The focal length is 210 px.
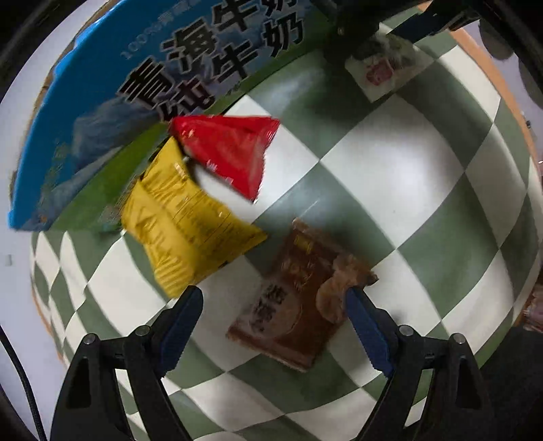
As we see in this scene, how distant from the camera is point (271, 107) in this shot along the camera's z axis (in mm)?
118

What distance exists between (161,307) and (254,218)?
0.310ft

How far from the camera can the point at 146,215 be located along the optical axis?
0.120 meters

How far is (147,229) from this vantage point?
12.2 centimetres

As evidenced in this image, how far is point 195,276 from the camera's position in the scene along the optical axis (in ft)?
0.398

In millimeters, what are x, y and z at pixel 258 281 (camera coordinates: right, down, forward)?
(-9, 32, 121)

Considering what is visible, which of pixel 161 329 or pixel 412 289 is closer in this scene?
pixel 161 329

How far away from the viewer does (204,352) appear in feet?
0.411

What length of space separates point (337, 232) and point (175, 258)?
0.324ft

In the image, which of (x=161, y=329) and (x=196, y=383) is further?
(x=196, y=383)

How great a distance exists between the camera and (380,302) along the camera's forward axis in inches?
4.32

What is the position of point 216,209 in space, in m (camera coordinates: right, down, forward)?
(-0.033, -0.010, 0.119)

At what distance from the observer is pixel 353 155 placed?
111mm

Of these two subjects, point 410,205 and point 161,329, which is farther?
point 410,205

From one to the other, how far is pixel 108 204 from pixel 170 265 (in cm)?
6.0

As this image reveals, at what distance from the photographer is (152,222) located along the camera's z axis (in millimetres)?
120

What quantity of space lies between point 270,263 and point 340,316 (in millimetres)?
53

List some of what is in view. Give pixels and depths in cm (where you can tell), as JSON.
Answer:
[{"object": "brown snack packet", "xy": [299, 299], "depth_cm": 11.5}, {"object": "blue milk carton box", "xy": [135, 84]}, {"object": "white packet", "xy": [383, 68]}, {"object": "yellow packet", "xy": [183, 217], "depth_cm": 11.8}, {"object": "red packet", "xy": [234, 149]}]
